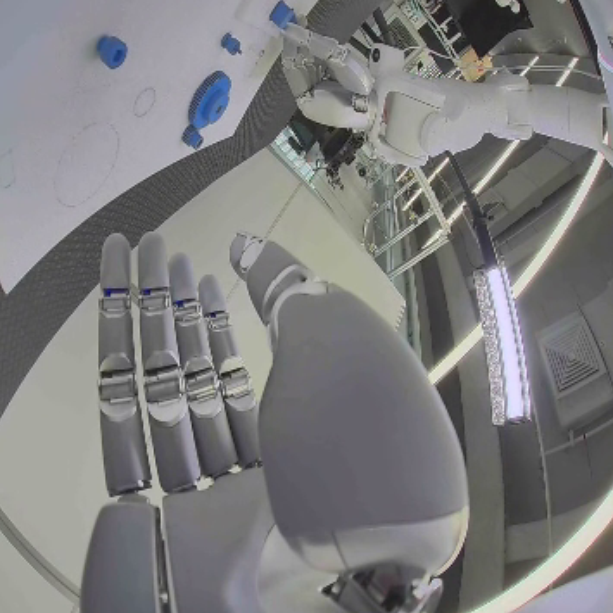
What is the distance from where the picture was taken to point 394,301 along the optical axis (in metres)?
1.898

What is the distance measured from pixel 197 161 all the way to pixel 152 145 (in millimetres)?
159

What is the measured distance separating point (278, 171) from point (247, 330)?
2.866 ft

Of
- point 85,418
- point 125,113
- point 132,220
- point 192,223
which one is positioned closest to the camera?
point 125,113

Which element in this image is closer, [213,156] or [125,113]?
[125,113]

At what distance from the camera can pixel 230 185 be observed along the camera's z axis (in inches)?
51.18

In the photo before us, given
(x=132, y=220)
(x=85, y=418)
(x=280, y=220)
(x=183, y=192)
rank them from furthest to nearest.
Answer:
1. (x=280, y=220)
2. (x=85, y=418)
3. (x=183, y=192)
4. (x=132, y=220)

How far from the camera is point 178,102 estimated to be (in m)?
0.184

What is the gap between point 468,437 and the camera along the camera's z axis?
6.335 feet

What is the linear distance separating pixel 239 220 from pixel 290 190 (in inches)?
16.17

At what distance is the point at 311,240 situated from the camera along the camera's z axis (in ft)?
5.109

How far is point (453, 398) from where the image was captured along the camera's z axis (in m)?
2.186

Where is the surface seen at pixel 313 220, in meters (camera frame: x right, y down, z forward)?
(0.051, -0.471, 1.565)

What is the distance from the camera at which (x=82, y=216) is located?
0.151m

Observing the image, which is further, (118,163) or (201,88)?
(201,88)

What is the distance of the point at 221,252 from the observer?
1.247 metres

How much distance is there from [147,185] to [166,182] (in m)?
0.048

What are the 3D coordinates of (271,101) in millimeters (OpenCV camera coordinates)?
(-67, -364, 441)

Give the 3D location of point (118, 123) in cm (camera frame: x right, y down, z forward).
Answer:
(-14.4, -12.2, 12.7)

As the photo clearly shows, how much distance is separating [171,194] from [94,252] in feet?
0.539

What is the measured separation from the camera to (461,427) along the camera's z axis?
2.040 m

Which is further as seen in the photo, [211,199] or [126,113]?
[211,199]

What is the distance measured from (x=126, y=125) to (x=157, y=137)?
60mm
